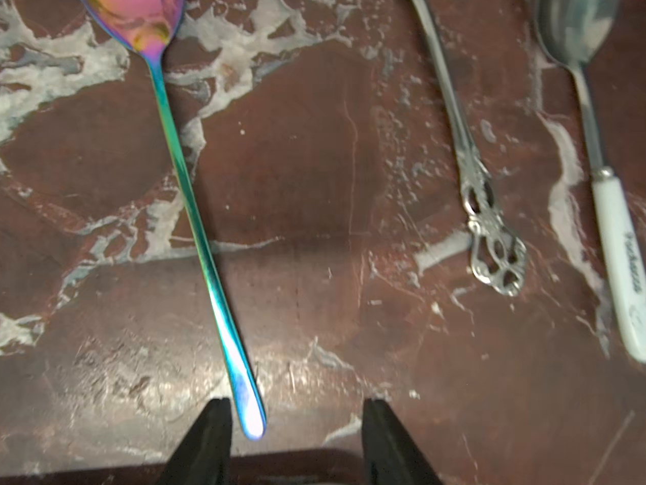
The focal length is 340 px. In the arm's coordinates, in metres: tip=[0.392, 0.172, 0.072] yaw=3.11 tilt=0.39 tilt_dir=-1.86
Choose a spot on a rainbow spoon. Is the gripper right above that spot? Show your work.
Rainbow spoon: pixel (183, 175)
Going straight down, the gripper lands at: (284, 332)
Error right in the image ≈ -0.040 m
Error up in the image ≈ 0.064 m
Image right, in the arm's axes = (cos(yaw), sin(yaw)) = (cos(3.11), sin(3.11)) = (-1.000, 0.032)
Image up, in the arm's axes = (-sin(yaw), cos(yaw)) = (-0.032, -1.000)
Move = error right × image right + error up × image up = -0.040 × (-1.000, 0.032) + 0.064 × (-0.032, -1.000) = (0.038, -0.065) m
Goal = tip + move = (0.392, 0.172) + (0.038, -0.065) = (0.430, 0.107) m
Length of the move = √(0.038² + (-0.065)²) = 0.075 m
Lined up (within 0.02 m)? 0.075 ≥ 0.02, so no
